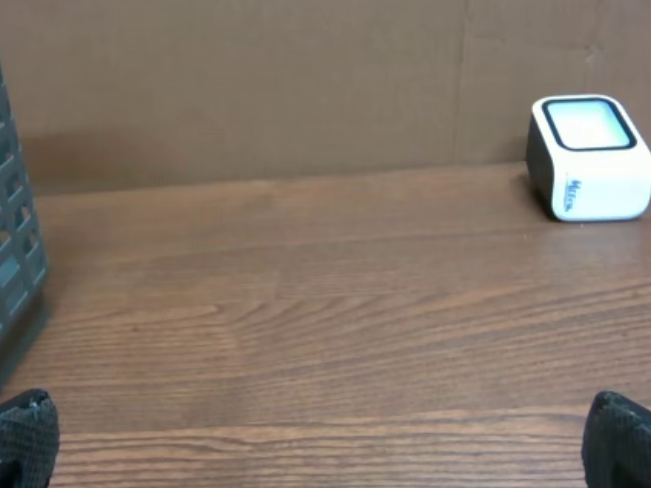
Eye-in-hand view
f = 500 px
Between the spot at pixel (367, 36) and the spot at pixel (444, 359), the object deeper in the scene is the spot at pixel (367, 36).
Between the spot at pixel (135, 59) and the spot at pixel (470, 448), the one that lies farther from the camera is the spot at pixel (135, 59).
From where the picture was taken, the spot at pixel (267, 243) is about 488 mm away.
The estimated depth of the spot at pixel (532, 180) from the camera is 572 mm.
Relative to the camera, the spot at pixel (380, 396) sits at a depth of 317 mm.
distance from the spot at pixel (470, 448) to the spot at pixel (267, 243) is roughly 275 mm
